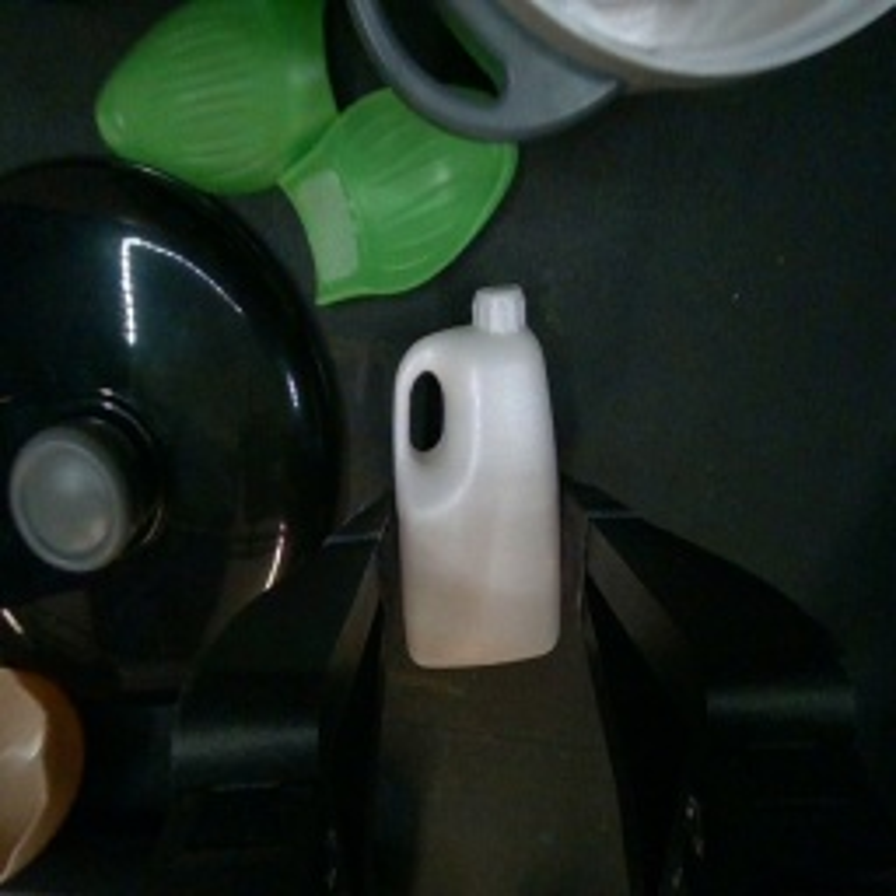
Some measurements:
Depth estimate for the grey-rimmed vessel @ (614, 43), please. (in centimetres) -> Its depth is about 8.6 centimetres.
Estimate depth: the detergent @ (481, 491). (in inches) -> Depth: 5.1 inches.
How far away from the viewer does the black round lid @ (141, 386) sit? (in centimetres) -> 13.5 centimetres from the camera.
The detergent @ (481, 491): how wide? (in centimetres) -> Just about 3.9 centimetres.
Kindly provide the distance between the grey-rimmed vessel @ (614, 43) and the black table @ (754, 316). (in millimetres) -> That's roughly 89 millimetres.
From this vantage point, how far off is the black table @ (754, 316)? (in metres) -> The depth is 0.150 metres.
